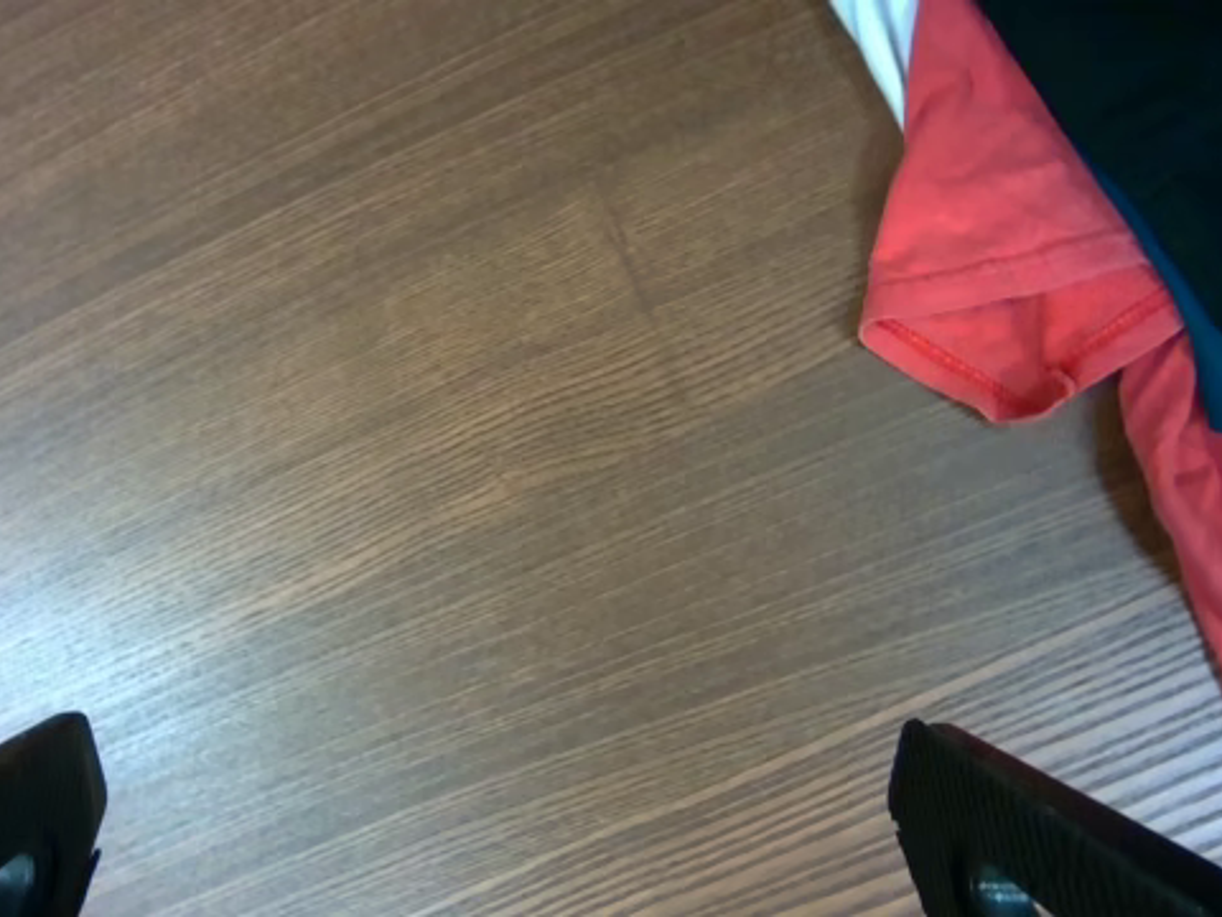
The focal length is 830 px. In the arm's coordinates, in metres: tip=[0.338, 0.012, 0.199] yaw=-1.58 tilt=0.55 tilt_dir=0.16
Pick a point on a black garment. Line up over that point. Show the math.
Black garment: pixel (1187, 85)
Going straight down, the gripper lands at: (572, 613)
Error right in the picture ≈ 0.207 m
Error up in the picture ≈ 0.181 m
Picture right, in the arm's axes = (cos(yaw), sin(yaw)) = (cos(-1.58), sin(-1.58)) = (-0.009, -1.000)
Picture up, in the arm's axes = (-sin(yaw), cos(yaw)) = (1.000, -0.009)
Move = error right × picture right + error up × picture up = 0.207 × (-0.009, -1.000) + 0.181 × (1.000, -0.009) = (0.179, -0.209) m
New position = tip + move = (0.338, 0.012) + (0.179, -0.209) = (0.517, -0.197) m
Length of the move = √(0.179² + (-0.209)²) = 0.275 m
Lined up already (within 0.02 m)? 0.275 ≥ 0.02, so no
